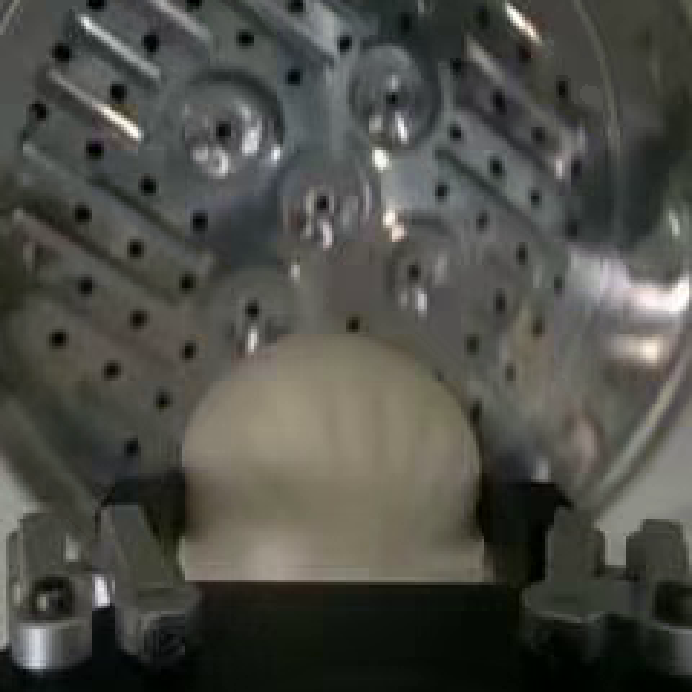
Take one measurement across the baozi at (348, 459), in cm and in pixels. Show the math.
Real span ≈ 7.1 cm
Edges: (184, 457), (481, 461)
Apparent span = √((481 - 184)² + (461 - 457)²) = 297 px
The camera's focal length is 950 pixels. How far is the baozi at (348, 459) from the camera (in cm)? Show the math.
Distance = focal length · real span / apparent span = 950 · 7.1 / 297 = 22.7 cm
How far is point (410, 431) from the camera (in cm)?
22.4
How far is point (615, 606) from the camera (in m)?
0.156
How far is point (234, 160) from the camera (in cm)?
37.2
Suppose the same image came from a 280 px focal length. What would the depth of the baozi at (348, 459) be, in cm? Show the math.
Distance = focal length · real span / apparent span = 280 · 7.1 / 297 = 6.7 cm
